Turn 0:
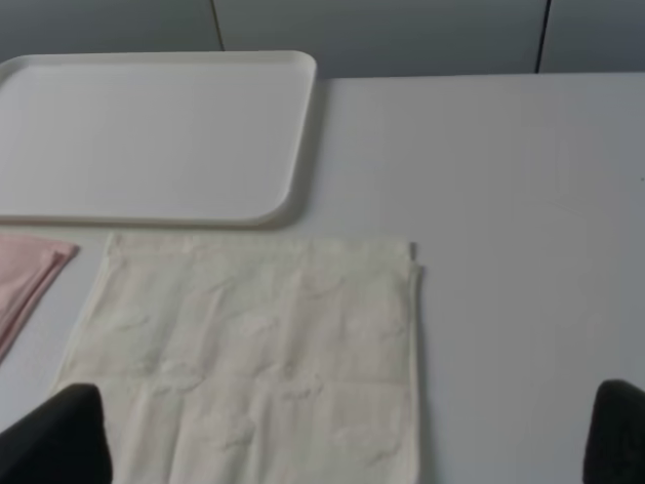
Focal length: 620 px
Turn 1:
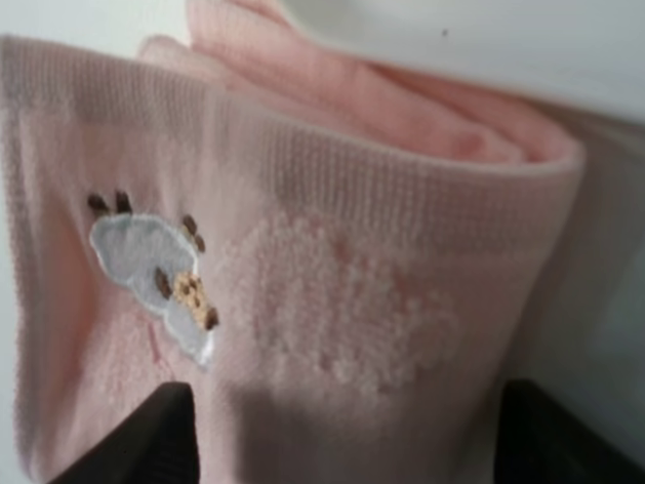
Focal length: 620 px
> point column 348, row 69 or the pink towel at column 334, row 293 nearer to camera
The pink towel at column 334, row 293.
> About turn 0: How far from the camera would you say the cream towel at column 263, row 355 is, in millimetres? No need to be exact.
About 433 millimeters.
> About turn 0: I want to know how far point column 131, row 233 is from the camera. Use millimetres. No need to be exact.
About 532 millimeters.
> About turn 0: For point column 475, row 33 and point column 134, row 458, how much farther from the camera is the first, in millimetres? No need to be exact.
About 283 millimeters.
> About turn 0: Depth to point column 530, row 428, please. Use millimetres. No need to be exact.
About 388 millimeters.
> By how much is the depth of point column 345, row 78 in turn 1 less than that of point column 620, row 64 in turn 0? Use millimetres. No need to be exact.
542 millimeters.
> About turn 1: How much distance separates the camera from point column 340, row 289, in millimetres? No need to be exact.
About 102 millimeters.
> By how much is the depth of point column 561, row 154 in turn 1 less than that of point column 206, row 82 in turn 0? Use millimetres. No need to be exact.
569 millimeters.
